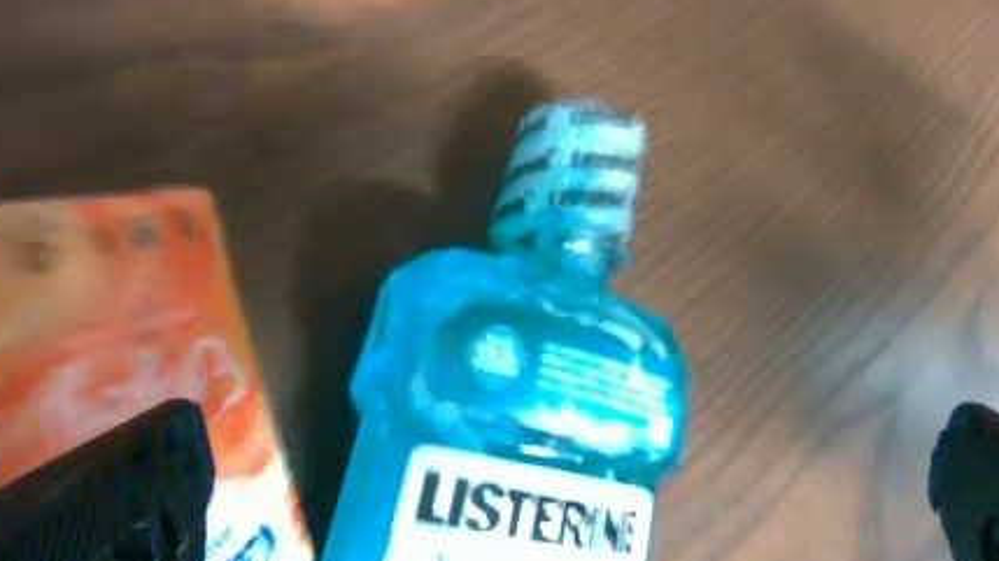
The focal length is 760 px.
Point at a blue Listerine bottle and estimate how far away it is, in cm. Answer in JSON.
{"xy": [515, 387], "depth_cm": 14.0}
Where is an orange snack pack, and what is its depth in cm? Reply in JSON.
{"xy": [24, 338], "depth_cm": 10.1}
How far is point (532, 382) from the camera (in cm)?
14.1
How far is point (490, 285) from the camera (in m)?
0.15
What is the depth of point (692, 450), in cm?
21.0
